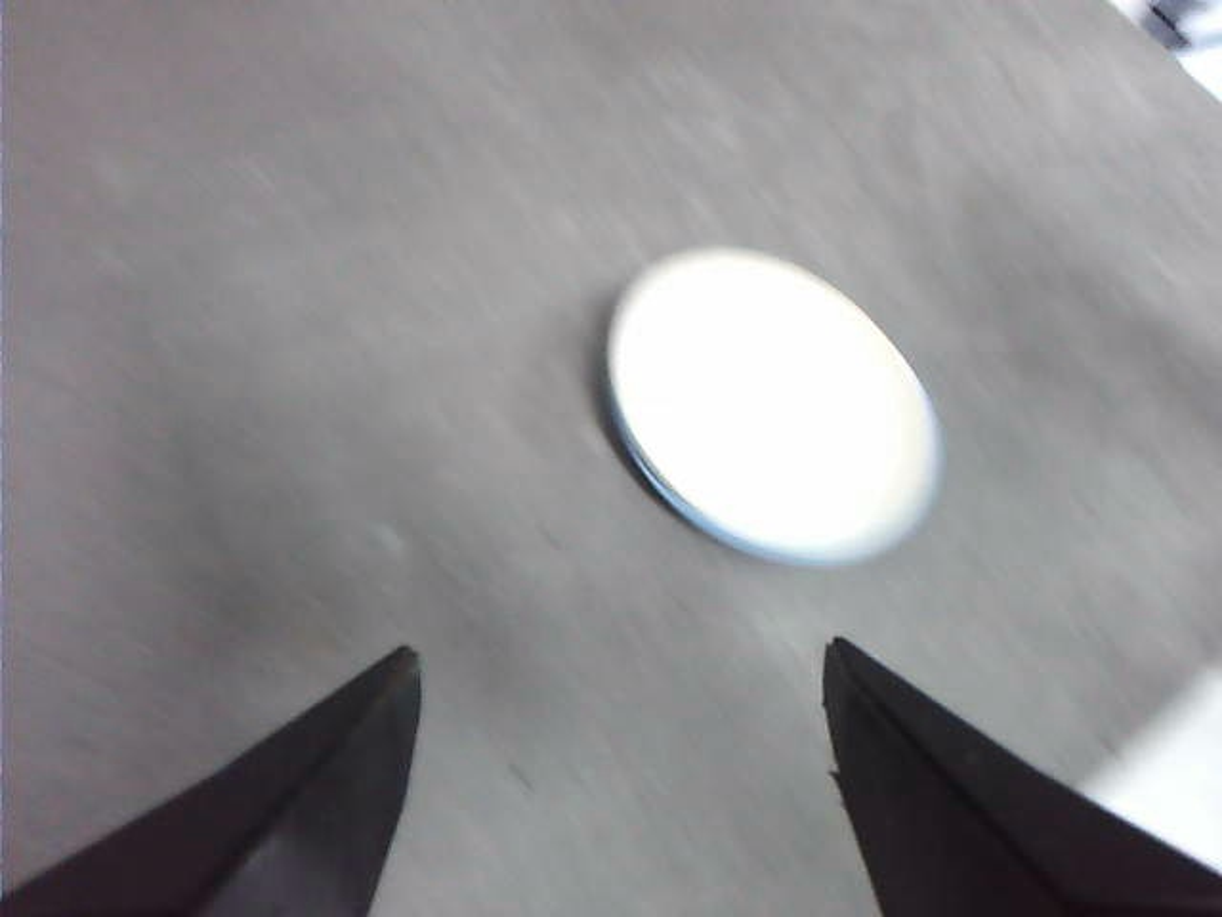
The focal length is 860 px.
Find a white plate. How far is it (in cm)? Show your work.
Pixel: (774, 415)
Edges: (637, 278), (898, 539)
Apparent size = √((898 − 637)² + (539 − 278)²) = 369 px
Real size ≈ 22.3 cm
Depth = focal length × real size ÷ apparent size = 860 × 22.3 ÷ 369 = 52.0 cm
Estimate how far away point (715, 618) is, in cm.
45.7
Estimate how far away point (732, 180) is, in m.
0.637
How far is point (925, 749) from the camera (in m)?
0.089
